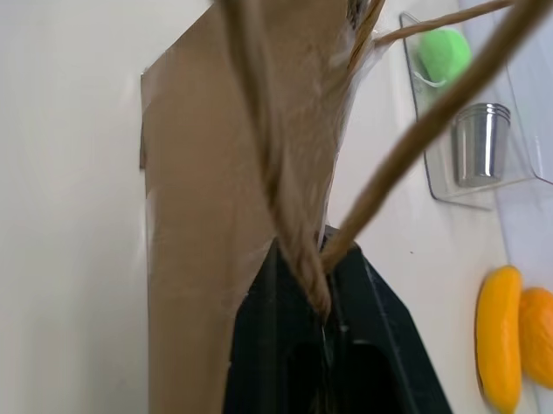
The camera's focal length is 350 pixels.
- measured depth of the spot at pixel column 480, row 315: 40 centimetres
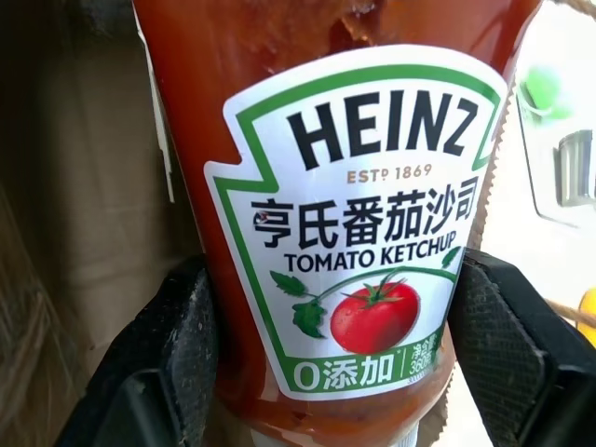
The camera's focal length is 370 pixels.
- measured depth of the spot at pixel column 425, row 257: 7 centimetres
